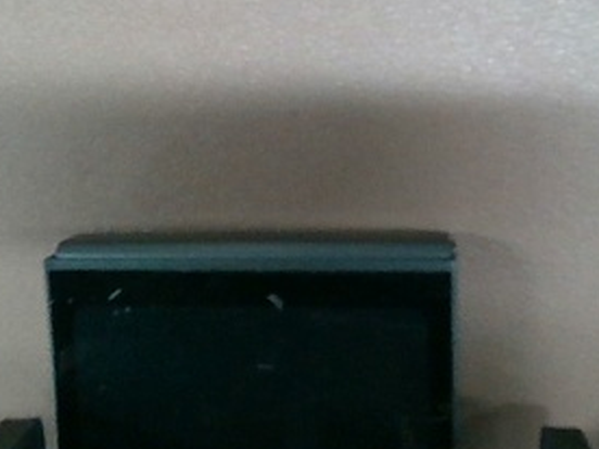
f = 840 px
(1) How far off is pixel (322, 44) from the small black flip phone at pixel (252, 439) in centimeters?
Solution: 7.1
(2) Can you measure pixel (432, 313) to pixel (111, 74) in centimeters?
Solution: 7.5
(3) Please give distance of pixel (124, 220) from pixel (139, 415). Measure in centimeters.
Solution: 3.7
